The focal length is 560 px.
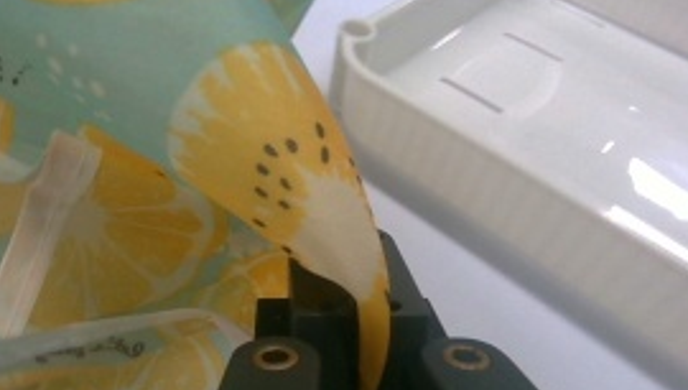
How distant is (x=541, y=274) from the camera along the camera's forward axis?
21.9cm

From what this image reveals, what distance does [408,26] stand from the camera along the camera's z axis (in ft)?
0.895

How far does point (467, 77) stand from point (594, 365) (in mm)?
153

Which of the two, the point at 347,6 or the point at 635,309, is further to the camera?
the point at 347,6

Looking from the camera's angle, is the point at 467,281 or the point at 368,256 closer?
the point at 368,256

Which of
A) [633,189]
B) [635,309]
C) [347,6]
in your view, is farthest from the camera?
[347,6]

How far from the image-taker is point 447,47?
0.306 metres

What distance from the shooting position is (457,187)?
222 millimetres

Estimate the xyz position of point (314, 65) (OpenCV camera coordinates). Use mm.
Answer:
(-16, -66, 287)

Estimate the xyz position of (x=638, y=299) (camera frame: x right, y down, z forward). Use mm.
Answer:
(99, 36, 196)

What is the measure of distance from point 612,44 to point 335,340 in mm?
312

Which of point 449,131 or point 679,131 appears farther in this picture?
point 679,131

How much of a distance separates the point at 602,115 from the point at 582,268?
0.115m

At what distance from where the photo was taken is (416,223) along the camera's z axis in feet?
0.745

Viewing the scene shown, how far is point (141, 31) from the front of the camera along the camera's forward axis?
0.074 m

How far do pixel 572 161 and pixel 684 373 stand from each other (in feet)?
0.334

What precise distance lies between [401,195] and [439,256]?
32 mm

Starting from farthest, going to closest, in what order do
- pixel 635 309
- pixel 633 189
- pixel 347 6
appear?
1. pixel 347 6
2. pixel 633 189
3. pixel 635 309

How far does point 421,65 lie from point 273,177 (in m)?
0.228

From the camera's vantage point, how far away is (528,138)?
269mm

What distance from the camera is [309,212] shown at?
0.080 m

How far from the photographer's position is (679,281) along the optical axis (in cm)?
18.3

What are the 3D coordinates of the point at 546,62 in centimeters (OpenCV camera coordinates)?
(10.6, -7.0, 31.2)
